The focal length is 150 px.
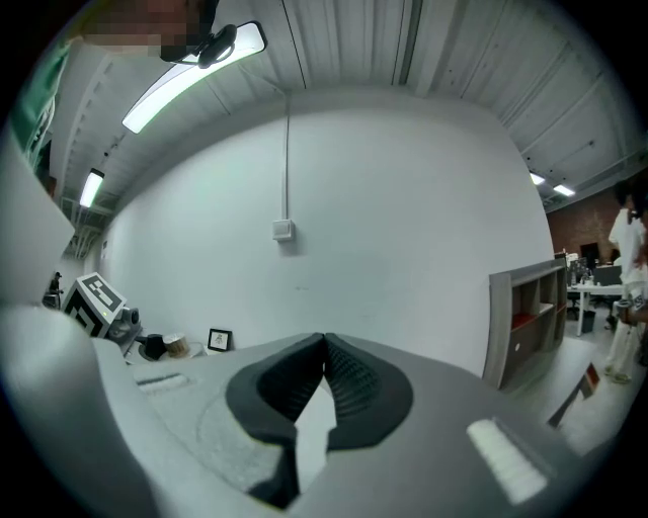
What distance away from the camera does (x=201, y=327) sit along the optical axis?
27.86 inches

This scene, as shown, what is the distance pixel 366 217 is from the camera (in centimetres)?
66.9

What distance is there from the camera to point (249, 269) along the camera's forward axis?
707 millimetres

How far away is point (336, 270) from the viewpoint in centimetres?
65.6

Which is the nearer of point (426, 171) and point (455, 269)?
point (455, 269)

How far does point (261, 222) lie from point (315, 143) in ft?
1.788

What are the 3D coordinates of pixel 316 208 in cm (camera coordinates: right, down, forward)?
(-4.2, -23.5, 70.0)

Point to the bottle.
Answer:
[171,348]

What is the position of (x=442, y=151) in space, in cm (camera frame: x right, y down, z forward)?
(70.0, -64.0, 66.2)

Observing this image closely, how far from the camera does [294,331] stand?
0.645 meters

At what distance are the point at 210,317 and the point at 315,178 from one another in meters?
0.947

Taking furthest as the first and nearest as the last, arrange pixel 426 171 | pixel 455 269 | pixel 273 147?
pixel 273 147 > pixel 426 171 > pixel 455 269

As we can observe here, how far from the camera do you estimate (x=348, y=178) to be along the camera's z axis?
2.298 feet

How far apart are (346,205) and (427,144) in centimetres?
66.7

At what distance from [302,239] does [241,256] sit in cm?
33.1

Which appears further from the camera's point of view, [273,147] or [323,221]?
[273,147]

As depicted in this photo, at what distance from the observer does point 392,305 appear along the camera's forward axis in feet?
2.000

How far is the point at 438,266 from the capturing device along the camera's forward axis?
0.602 metres
